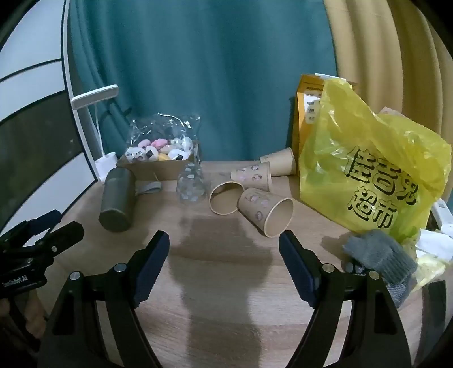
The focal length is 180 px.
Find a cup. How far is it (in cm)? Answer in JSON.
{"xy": [271, 211], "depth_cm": 25.1}
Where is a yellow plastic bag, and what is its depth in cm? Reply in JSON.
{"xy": [370, 170], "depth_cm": 22.8}
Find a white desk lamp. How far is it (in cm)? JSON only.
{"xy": [104, 164], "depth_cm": 50.6}
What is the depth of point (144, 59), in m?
0.367
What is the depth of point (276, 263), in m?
0.240
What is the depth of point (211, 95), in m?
0.447
